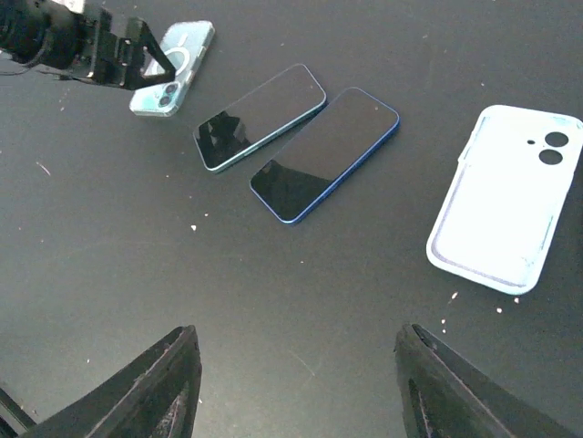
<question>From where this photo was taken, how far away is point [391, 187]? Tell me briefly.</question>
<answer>It's roughly 0.312m from the lens.</answer>
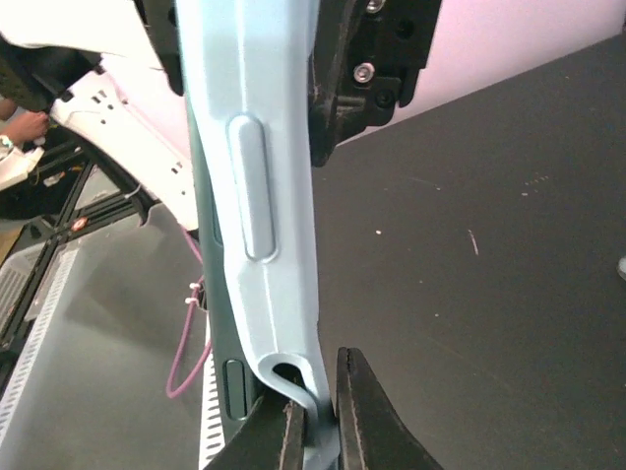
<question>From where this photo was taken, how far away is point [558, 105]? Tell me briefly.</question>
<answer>It's roughly 0.602m from the lens.</answer>
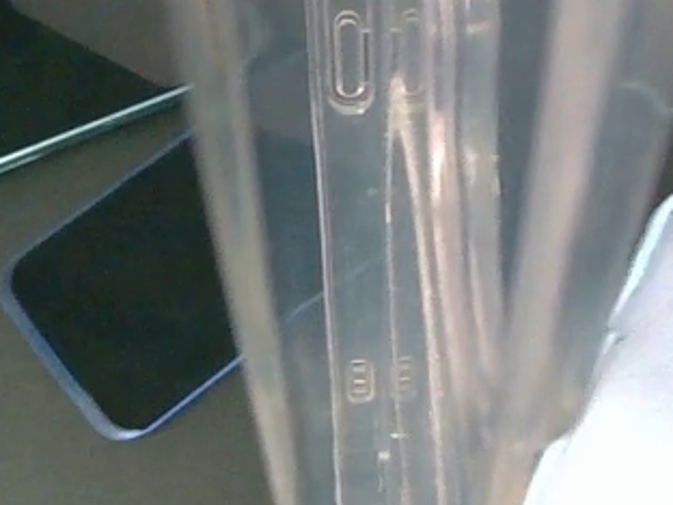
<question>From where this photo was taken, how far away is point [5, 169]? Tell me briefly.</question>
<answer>It's roughly 0.281m from the lens.</answer>
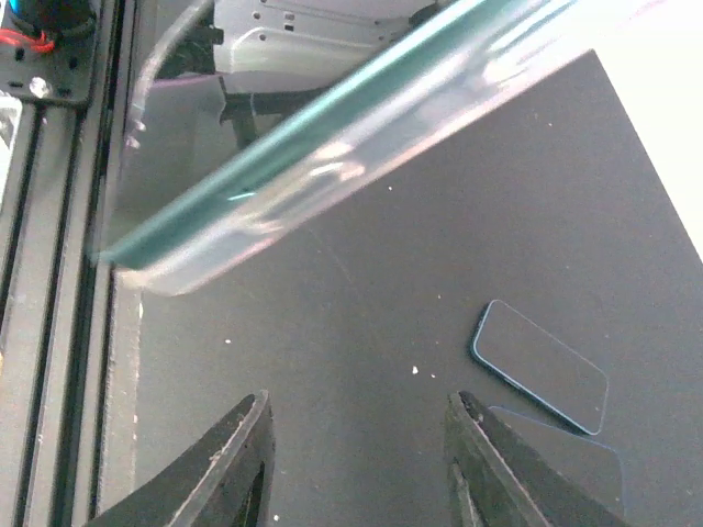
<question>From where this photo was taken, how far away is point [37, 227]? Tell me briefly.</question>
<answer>It's roughly 0.328m from the lens.</answer>
